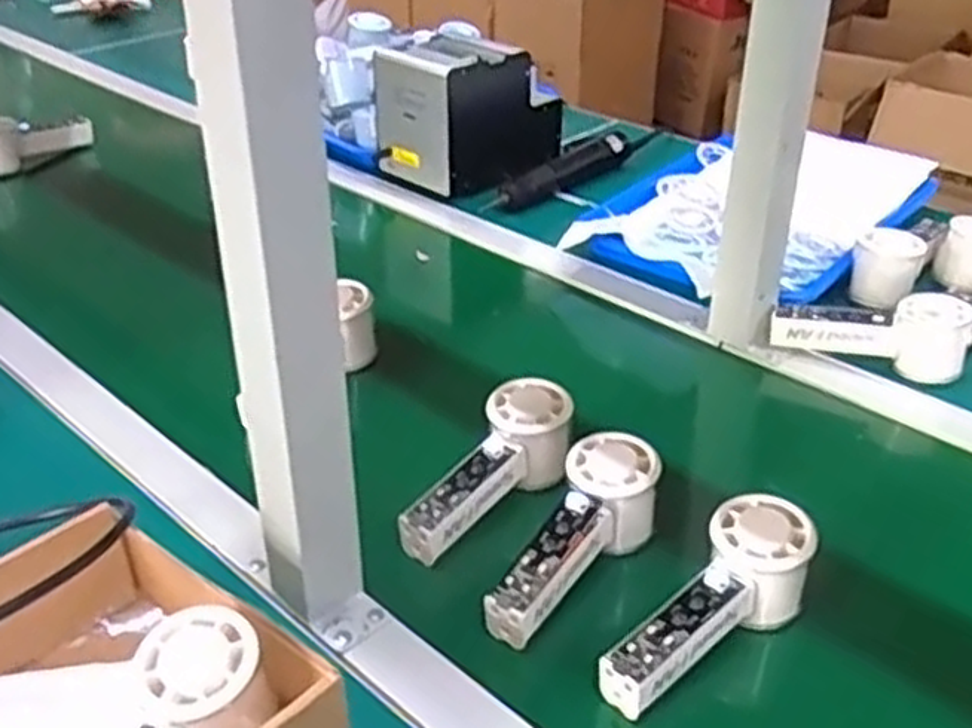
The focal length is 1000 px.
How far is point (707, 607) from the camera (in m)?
0.536
